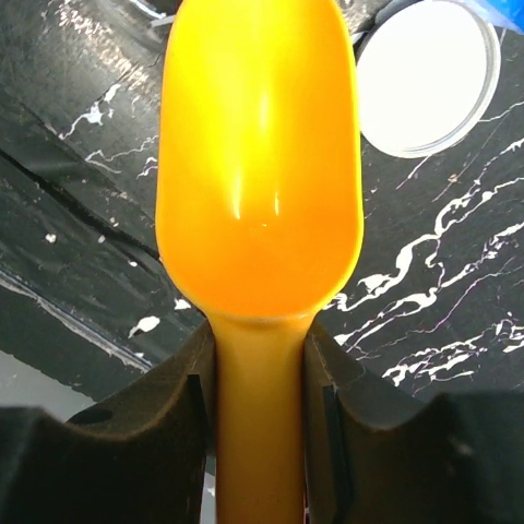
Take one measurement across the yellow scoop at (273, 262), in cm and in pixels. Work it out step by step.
Real size ≈ 5.2 cm
Endpoints: (164, 262), (355, 262)
Size in pixels = 355 − 164 = 191 px
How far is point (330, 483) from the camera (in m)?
0.08
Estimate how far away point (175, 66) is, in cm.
14.1
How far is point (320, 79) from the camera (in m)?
0.15
